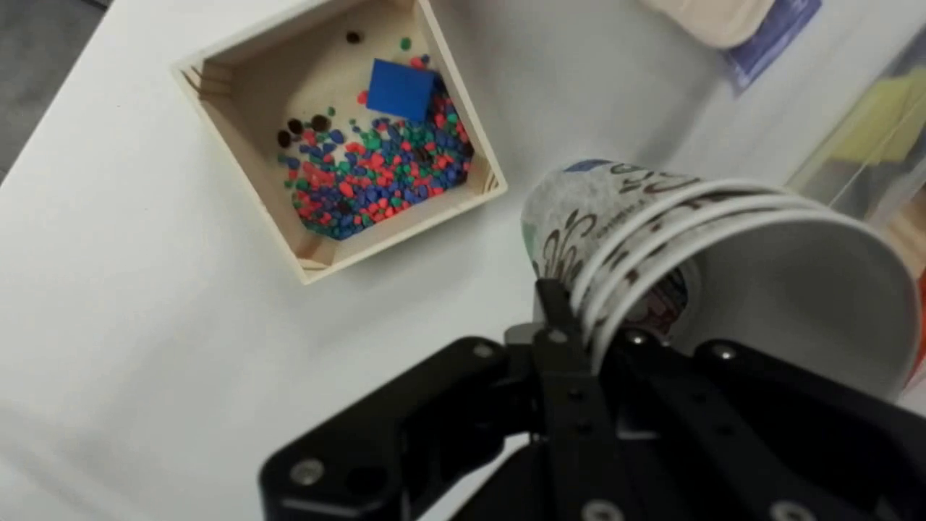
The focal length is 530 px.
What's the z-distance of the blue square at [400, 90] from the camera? The camera sees the blue square at [400, 90] at a depth of 0.32 metres.
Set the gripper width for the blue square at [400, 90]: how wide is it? A gripper closing on the blue square at [400, 90] needs an opening of about 0.04 metres.
